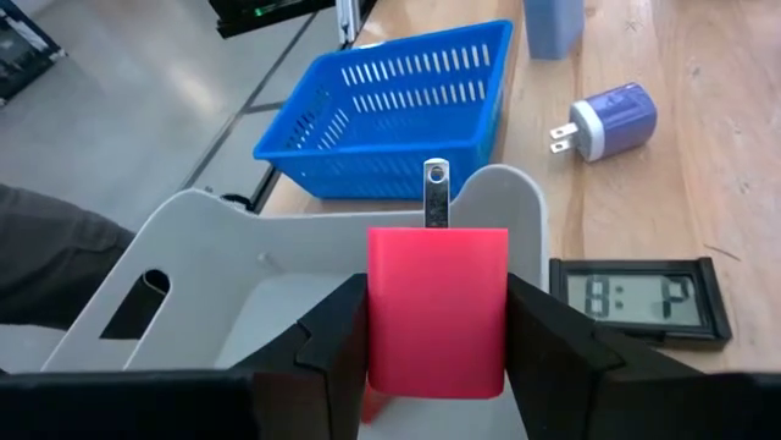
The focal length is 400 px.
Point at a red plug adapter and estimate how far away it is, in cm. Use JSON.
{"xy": [437, 308], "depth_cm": 8.8}
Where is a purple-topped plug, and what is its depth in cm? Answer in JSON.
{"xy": [607, 120], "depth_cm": 20.2}
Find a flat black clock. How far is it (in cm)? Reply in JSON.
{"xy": [638, 297], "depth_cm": 16.1}
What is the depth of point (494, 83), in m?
0.206
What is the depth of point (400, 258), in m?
0.090
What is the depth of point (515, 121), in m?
0.267
